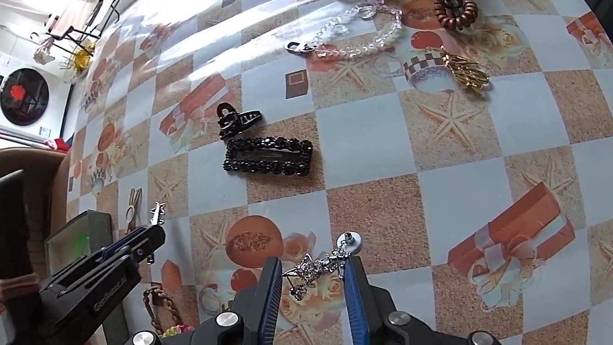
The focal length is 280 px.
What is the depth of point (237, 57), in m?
0.256
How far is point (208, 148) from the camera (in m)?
0.250
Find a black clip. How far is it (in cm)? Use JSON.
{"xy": [230, 121], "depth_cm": 22.0}
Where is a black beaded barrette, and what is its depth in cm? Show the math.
Position in the image: (258, 154)
Endpoints: (266, 172), (269, 137)
Apparent size = √((269 - 266)² + (172 - 137)²) = 35 px
True size ≈ 2.9 cm
Distance from the camera = focal length × true size / apparent size = 280 × 2.9 / 35 = 23.2 cm
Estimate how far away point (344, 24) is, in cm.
22.1
